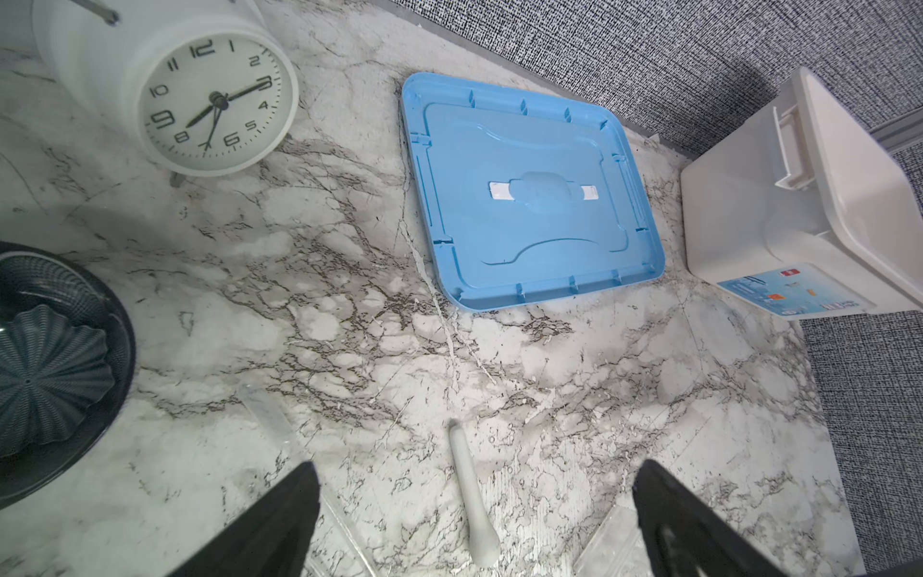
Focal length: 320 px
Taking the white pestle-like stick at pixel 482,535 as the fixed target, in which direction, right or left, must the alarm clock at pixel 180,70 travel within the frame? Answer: right
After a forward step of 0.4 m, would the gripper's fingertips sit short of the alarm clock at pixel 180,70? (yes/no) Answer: no
